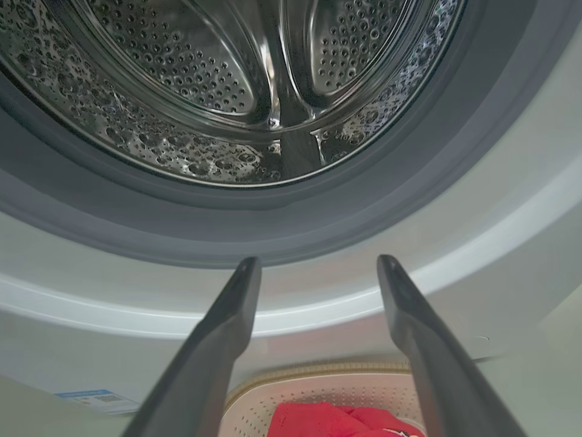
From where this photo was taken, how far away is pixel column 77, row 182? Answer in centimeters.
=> 19.7
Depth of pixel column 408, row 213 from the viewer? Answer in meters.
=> 0.209
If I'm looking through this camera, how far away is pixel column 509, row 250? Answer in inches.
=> 8.8
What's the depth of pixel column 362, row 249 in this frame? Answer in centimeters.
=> 23.1
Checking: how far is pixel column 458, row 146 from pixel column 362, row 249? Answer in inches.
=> 3.9
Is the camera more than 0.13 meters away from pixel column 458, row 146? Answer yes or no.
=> yes
